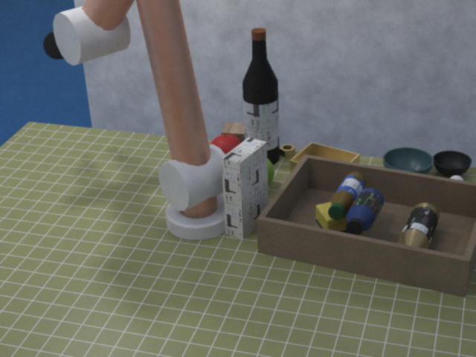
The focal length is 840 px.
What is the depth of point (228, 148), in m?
1.803
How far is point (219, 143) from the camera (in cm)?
180.8
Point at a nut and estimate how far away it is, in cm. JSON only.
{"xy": [287, 150], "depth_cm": 186.1}
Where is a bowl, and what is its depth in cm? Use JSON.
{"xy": [451, 163], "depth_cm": 179.9}
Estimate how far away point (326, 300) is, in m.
1.427
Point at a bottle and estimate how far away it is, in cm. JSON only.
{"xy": [346, 195], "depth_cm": 156.4}
